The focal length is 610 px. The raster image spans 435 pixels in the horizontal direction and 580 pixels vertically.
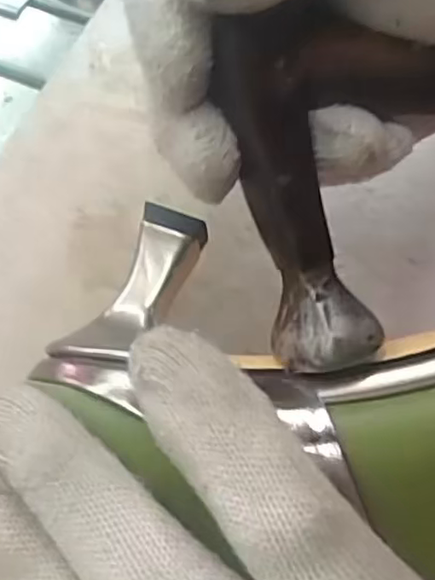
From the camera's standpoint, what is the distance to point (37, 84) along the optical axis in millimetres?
344

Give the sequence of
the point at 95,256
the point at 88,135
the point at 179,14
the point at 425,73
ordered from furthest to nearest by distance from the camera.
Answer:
1. the point at 88,135
2. the point at 95,256
3. the point at 425,73
4. the point at 179,14

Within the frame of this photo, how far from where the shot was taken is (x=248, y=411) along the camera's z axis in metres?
0.145

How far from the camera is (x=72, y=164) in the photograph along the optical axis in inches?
9.98

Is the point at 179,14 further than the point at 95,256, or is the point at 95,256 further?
the point at 95,256

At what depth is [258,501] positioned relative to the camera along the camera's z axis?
13.6cm

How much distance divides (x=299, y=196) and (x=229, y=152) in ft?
0.070

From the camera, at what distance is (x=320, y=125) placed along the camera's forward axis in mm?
164

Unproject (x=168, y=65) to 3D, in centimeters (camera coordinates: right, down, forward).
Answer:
(-1.2, -5.4, 14.1)

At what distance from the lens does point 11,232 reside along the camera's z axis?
0.236m

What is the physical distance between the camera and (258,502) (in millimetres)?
136

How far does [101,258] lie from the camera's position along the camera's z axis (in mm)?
237

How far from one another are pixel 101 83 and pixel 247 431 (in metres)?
0.197

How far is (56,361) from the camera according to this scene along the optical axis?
0.578 ft

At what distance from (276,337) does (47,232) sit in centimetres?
11.1

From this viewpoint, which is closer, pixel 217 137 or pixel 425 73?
pixel 217 137

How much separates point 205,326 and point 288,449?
9.9 cm

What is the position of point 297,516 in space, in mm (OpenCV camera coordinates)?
(15, 45, 134)

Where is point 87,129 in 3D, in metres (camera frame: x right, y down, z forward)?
(-0.059, -0.073, 0.263)

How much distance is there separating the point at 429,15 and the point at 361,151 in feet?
0.124

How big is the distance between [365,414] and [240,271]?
0.313 feet

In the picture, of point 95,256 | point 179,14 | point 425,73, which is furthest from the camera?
point 95,256
